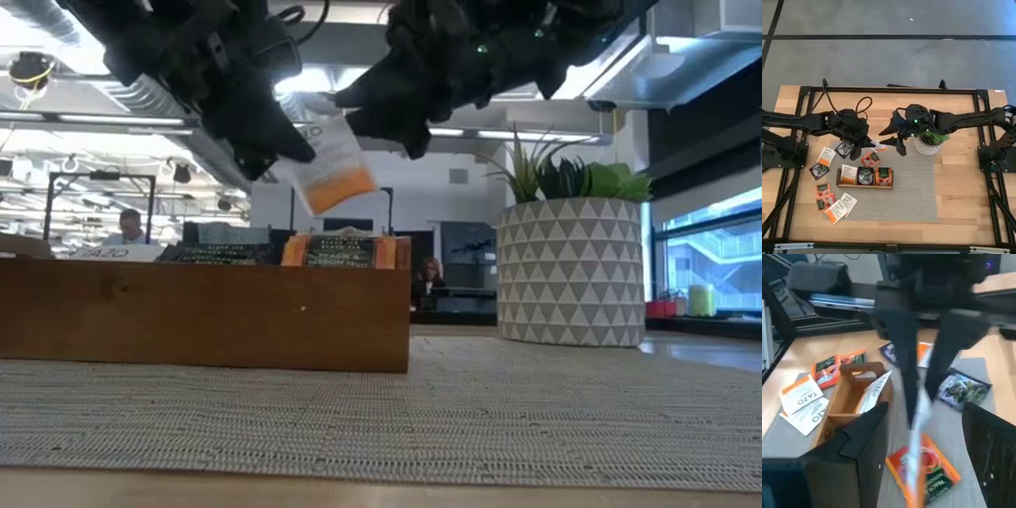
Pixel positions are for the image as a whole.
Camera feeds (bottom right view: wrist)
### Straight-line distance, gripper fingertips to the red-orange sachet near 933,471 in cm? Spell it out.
nineteen centimetres

